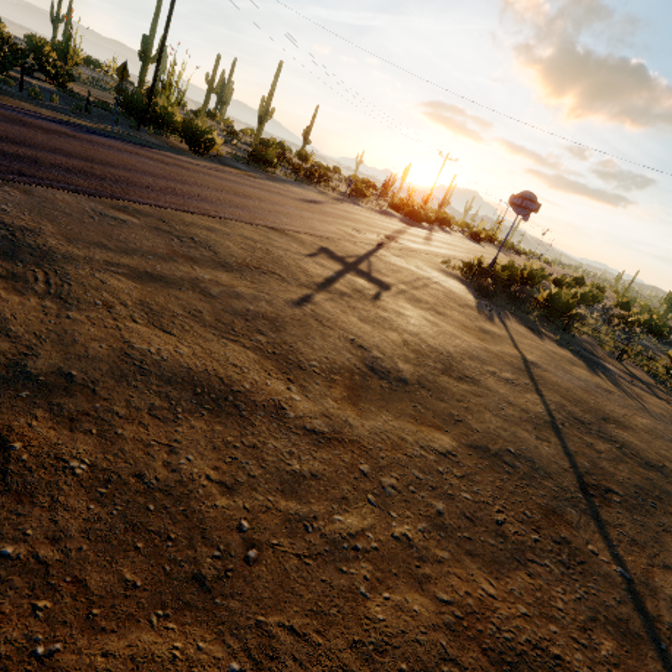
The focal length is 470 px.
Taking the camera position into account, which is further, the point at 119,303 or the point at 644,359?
the point at 644,359

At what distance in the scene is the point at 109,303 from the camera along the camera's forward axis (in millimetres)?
5690

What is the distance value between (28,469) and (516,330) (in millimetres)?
14893

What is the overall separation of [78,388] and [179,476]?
48.8 inches

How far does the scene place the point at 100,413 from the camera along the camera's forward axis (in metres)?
4.00

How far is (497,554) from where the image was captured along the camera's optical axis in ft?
15.0

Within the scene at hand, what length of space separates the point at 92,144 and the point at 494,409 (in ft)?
45.2

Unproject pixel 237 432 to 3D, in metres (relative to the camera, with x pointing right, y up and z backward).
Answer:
(-0.96, -0.97, -4.64)

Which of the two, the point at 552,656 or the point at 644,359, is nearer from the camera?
the point at 552,656

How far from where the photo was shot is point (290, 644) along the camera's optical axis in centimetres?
288

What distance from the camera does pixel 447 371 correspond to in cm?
892

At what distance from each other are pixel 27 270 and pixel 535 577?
21.2 ft

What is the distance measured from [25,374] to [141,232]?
5.32m

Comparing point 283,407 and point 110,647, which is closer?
point 110,647

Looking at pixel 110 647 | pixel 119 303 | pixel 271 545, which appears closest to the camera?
pixel 110 647

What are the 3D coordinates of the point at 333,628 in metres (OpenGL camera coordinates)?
(-0.01, -2.01, -3.10)

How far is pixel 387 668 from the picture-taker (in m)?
2.97

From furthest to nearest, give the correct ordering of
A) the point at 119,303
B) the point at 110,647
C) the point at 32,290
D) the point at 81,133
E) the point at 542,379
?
the point at 81,133 > the point at 542,379 > the point at 119,303 > the point at 32,290 > the point at 110,647

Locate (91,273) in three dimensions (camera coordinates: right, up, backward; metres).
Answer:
(-3.15, 0.79, -6.25)

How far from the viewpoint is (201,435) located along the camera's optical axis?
14.3 ft

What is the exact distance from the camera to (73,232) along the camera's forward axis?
743cm

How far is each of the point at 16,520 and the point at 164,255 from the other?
5.88 metres

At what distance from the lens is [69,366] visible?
4.32 m
